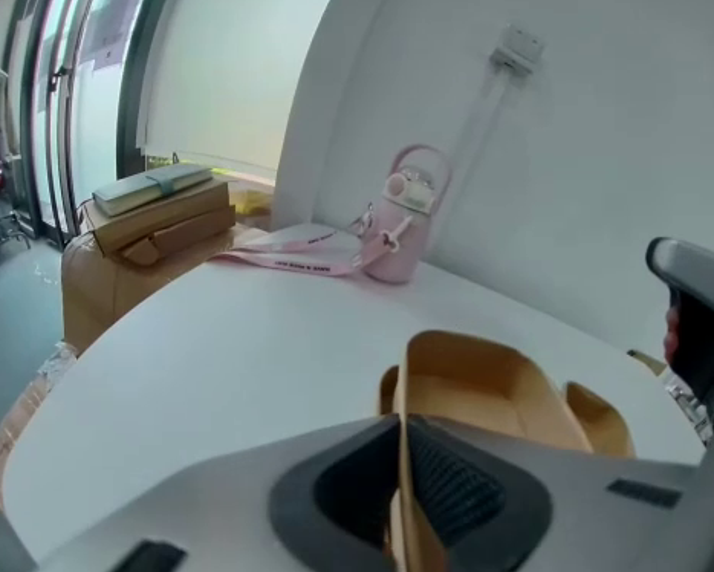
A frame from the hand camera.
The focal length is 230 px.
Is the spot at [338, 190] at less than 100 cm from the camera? Yes
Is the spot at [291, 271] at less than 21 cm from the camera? No
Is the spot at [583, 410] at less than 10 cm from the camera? No
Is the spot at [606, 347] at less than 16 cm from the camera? No
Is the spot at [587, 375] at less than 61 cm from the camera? Yes
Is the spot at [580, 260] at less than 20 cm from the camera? No
